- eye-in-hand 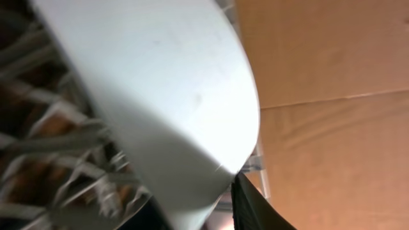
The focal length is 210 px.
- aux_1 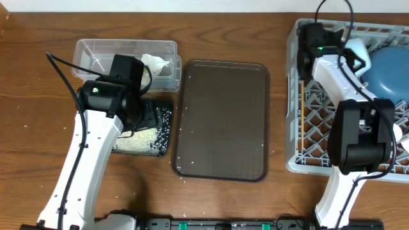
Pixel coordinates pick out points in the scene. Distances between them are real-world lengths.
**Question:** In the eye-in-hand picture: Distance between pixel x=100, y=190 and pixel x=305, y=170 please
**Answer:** about 44.5 cm

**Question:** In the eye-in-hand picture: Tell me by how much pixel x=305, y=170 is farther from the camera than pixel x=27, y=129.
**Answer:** about 32.5 cm

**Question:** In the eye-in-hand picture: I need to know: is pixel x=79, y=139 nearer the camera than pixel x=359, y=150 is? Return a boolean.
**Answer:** true

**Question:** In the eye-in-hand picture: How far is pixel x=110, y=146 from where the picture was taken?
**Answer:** about 21.8 cm

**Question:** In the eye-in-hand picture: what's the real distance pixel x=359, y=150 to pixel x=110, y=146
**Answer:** about 47.3 cm

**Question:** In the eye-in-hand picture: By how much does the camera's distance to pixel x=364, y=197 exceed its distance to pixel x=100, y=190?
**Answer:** about 25.2 cm

